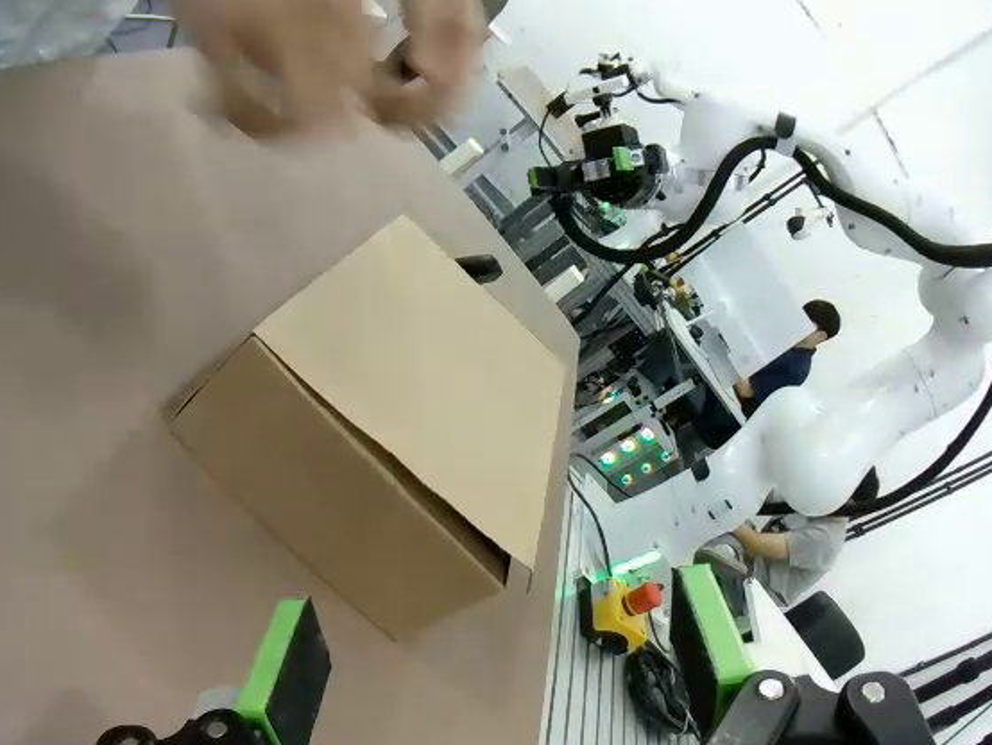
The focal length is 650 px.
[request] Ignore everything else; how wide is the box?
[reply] 0.184 metres.
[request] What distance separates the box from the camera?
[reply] 0.310 metres.
